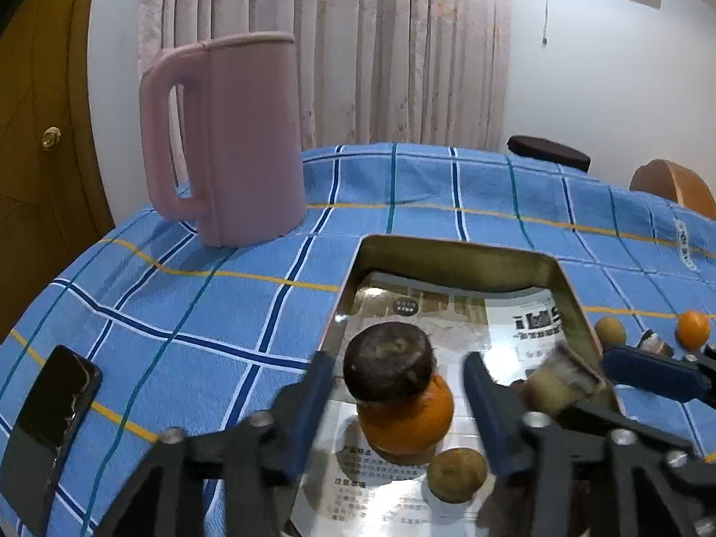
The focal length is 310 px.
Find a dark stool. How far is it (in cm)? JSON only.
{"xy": [522, 145], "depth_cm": 181.4}
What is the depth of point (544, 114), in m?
2.076
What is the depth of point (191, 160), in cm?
23.7
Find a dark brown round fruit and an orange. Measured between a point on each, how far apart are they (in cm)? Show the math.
Dark brown round fruit: pixel (390, 358), depth ~ 10.9 cm
Orange: pixel (407, 426), depth ~ 12.0 cm
Gap in the image plane ~ 3.4 cm
Depth gap = 12.0 - 10.9 = 1.1 cm
Distance = sqrt(gap in the image plane**2 + depth gap**2) = sqrt(3.4**2 + 1.1**2) = 3.6 cm
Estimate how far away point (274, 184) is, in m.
0.287
